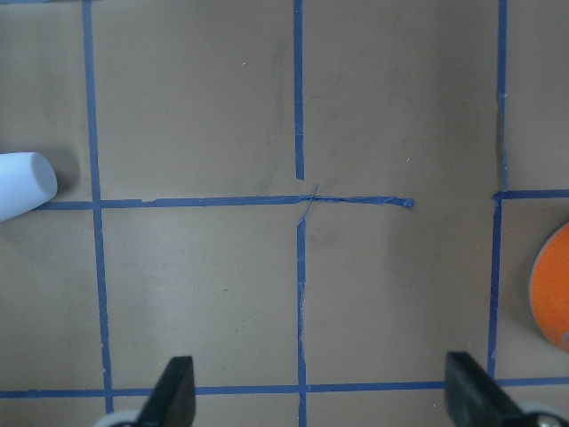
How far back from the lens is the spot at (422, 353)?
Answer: 514 mm
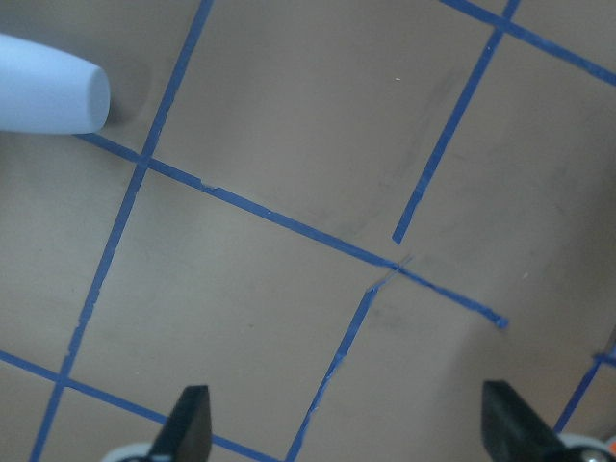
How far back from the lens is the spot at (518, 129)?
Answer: 404 mm
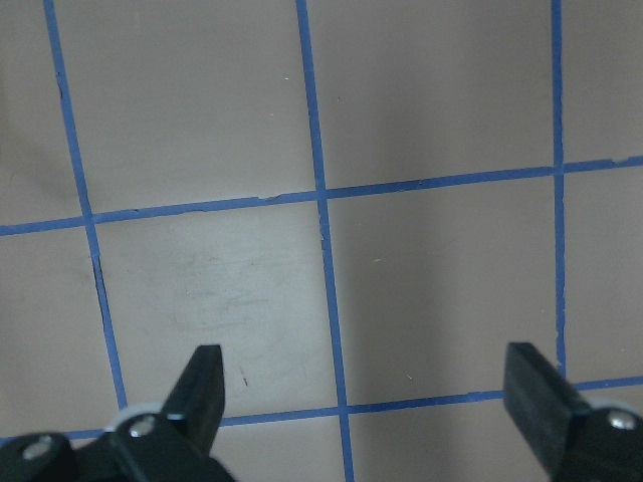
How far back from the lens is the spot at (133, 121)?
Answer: 464 mm
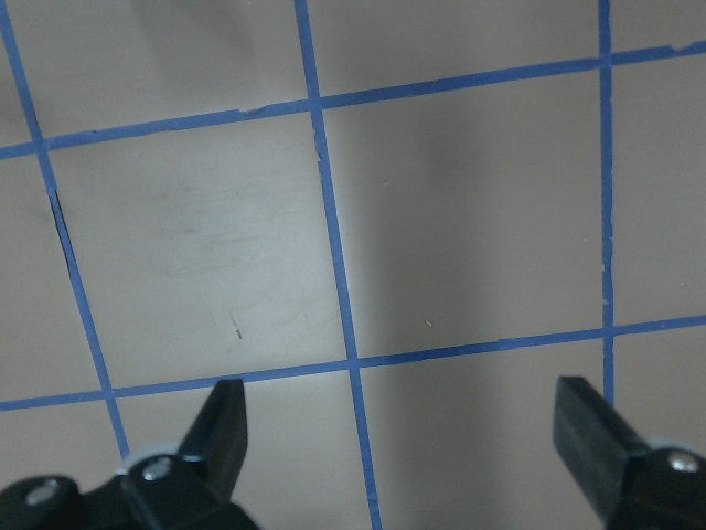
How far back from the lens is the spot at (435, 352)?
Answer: 485 mm
